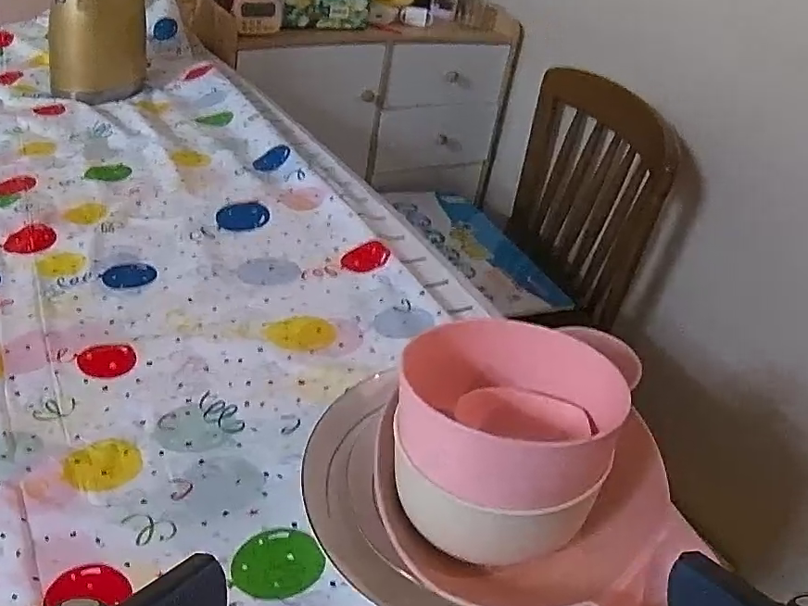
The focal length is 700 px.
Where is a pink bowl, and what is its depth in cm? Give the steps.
Pixel: (453, 359)
Edge pixels: (397, 407), (623, 424)
Size in the image = √((623 - 397)² + (424 - 407)²) = 227 px
Physical size ≈ 10.9 cm
Depth = focal length · physical size / size in the image = 700 · 10.9 / 227 = 33.6 cm
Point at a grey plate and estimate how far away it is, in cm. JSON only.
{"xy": [340, 448], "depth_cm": 39.1}
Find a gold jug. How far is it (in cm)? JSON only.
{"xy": [97, 17], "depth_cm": 71.1}
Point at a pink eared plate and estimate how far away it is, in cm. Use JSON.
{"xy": [612, 569], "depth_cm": 34.9}
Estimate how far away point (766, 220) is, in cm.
98.9
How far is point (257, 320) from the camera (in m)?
0.504
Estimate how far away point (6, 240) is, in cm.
52.5
